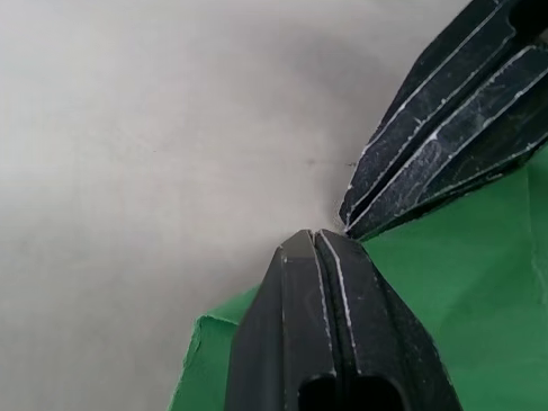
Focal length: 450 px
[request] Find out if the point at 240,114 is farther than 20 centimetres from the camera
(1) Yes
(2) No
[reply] (2) No
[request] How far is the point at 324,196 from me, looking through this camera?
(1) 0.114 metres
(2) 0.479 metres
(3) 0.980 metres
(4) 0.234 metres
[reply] (1) 0.114 metres
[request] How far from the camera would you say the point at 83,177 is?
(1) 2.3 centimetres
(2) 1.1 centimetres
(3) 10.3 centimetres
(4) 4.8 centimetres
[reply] (3) 10.3 centimetres
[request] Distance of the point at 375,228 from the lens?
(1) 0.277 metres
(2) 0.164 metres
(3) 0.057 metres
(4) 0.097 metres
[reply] (4) 0.097 metres
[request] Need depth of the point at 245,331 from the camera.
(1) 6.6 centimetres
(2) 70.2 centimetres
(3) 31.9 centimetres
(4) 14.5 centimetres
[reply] (1) 6.6 centimetres
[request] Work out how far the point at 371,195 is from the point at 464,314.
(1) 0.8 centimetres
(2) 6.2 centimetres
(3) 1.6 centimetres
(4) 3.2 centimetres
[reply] (4) 3.2 centimetres
